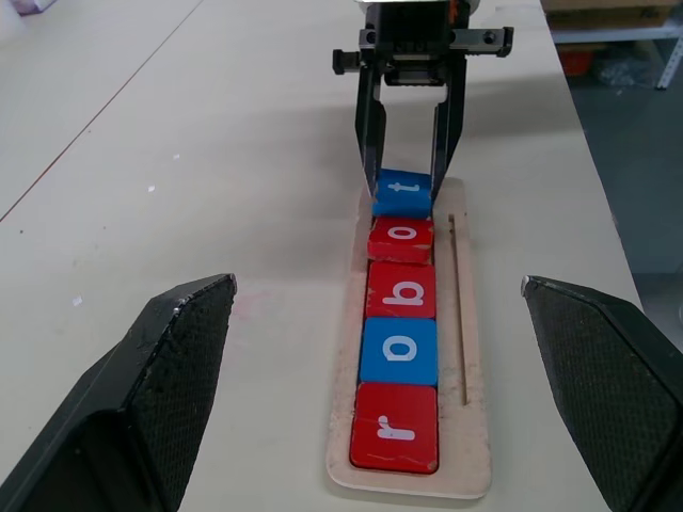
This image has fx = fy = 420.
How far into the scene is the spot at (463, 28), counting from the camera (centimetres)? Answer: 20.9 cm.
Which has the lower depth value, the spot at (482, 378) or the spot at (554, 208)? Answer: The spot at (482, 378).
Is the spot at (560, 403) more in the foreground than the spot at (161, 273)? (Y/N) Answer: Y.
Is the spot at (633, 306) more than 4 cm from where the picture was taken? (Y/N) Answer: Y.
